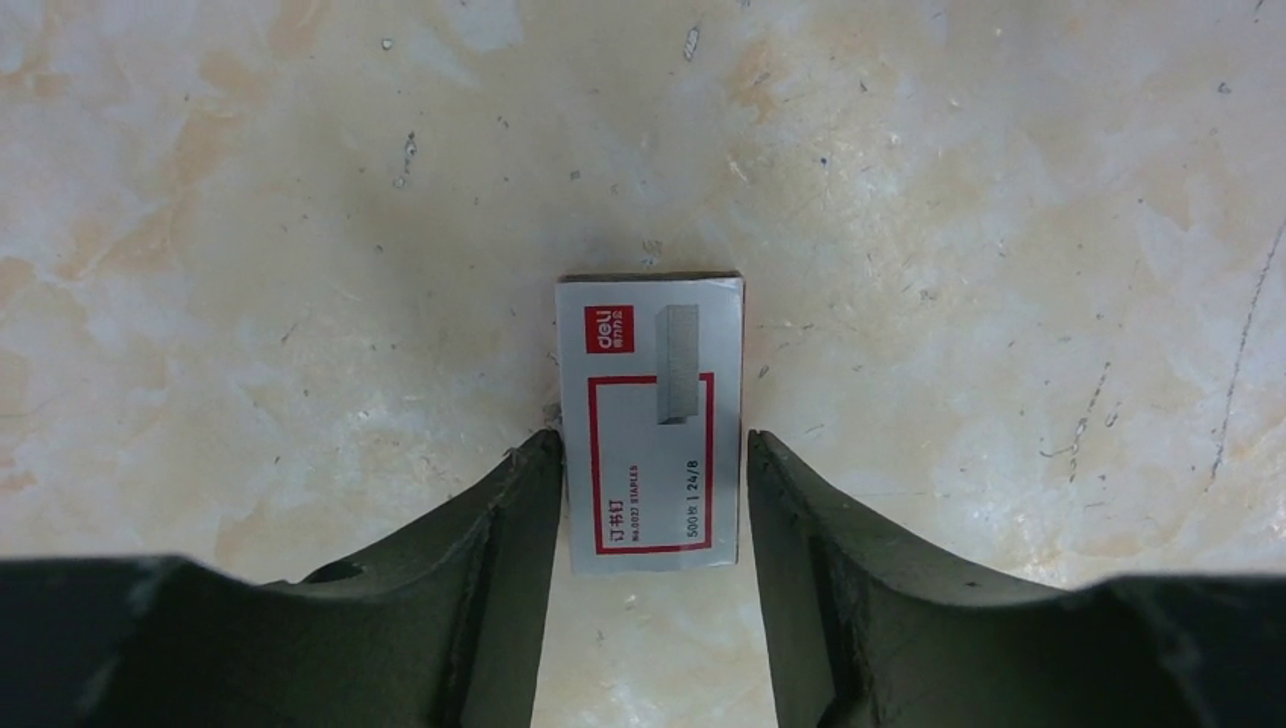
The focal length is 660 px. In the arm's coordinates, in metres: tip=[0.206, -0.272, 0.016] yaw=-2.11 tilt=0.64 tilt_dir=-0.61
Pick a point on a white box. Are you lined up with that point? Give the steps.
White box: at (649, 349)
Spot straight below the gripper: (653, 449)
Error right in the picture ~ -0.001 m
Error up in the picture ~ 0.025 m
Picture right, in the arm's axes = (cos(yaw), sin(yaw)) = (cos(-2.11), sin(-2.11)) = (-0.513, -0.858)
Picture up, in the arm's axes = (-sin(yaw), cos(yaw)) = (0.858, -0.513)
Move = error right * picture right + error up * picture up = -0.001 * (-0.513, -0.858) + 0.025 * (0.858, -0.513) = (0.022, -0.012) m
Goal = tip + move = (0.206, -0.272) + (0.022, -0.012) = (0.228, -0.284) m
Distance to move = sqrt(0.022**2 + (-0.012)**2) = 0.025 m
Lined up (within 0.02 m)? 0.025 >= 0.02, so no
